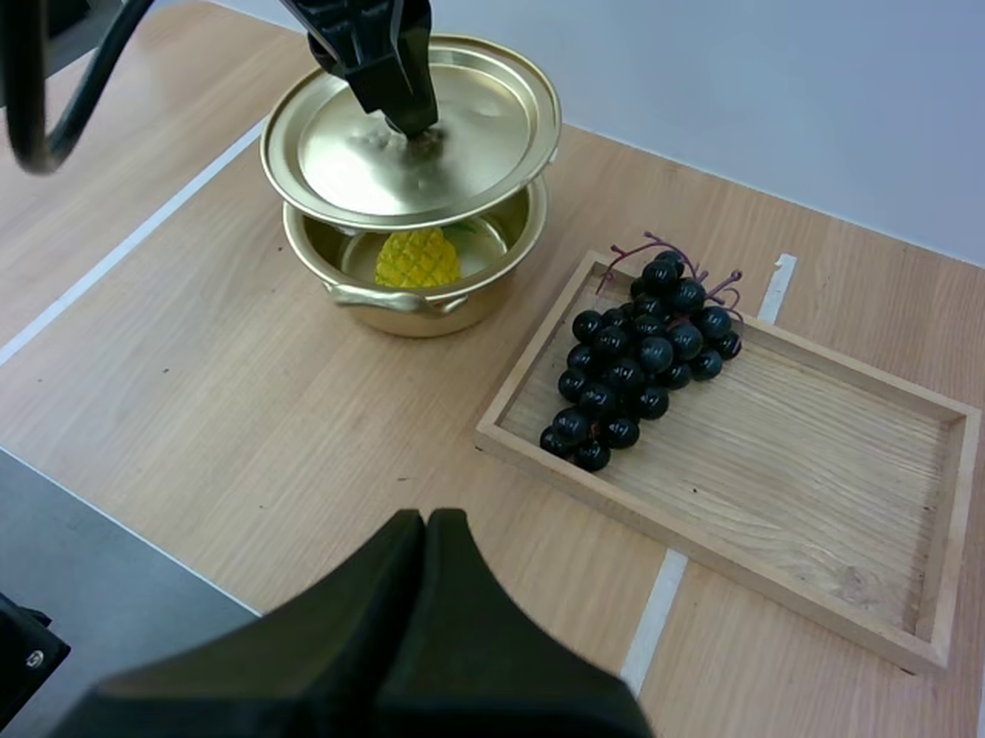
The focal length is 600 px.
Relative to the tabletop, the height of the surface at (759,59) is 10.1 centimetres.
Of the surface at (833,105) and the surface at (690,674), the surface at (690,674) is lower.
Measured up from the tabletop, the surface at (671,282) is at 5.5 centimetres.
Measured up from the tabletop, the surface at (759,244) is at 0.0 centimetres.
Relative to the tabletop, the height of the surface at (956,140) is 8.6 centimetres.
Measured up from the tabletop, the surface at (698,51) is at 9.4 centimetres.
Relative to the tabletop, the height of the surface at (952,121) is 9.7 centimetres.
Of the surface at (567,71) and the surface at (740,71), the surface at (740,71) is higher.
